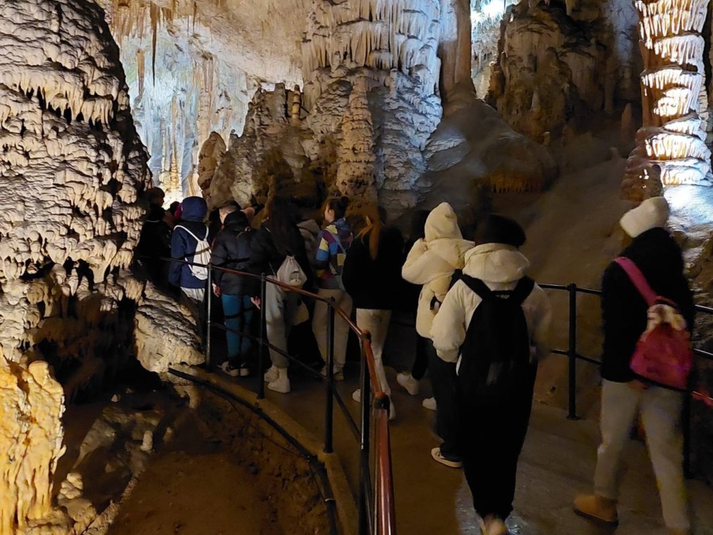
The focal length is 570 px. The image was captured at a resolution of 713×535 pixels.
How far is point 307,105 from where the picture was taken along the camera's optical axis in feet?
37.4

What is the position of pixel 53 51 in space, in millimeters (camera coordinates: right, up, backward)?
(-2549, 1814, -4702)

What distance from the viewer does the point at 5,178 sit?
444 cm

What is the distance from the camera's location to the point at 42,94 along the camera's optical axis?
15.5 ft

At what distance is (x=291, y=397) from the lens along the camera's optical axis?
15.8 feet

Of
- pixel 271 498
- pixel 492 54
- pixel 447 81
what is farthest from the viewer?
pixel 492 54

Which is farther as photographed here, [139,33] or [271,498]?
[139,33]

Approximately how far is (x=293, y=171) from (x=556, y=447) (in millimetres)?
7875

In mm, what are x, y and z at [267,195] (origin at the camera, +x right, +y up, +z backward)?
(-1582, 1272, -10070)

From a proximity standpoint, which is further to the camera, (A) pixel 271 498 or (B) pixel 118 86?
(B) pixel 118 86

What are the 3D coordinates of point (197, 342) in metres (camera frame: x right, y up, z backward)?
(-1.55, -0.73, -5.49)

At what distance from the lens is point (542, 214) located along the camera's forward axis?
980cm

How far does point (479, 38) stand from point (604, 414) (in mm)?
18267

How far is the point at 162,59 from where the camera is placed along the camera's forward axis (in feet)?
54.0

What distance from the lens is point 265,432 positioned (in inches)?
179

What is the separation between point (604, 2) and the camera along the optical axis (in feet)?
47.7

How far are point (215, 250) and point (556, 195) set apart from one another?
277 inches

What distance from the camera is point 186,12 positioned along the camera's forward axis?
1335cm

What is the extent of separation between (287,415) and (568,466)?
1973 mm

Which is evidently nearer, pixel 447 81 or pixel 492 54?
pixel 447 81

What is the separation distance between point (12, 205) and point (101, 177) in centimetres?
80

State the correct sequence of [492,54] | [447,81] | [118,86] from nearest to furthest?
[118,86] < [447,81] < [492,54]

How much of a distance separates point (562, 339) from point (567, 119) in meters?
8.68
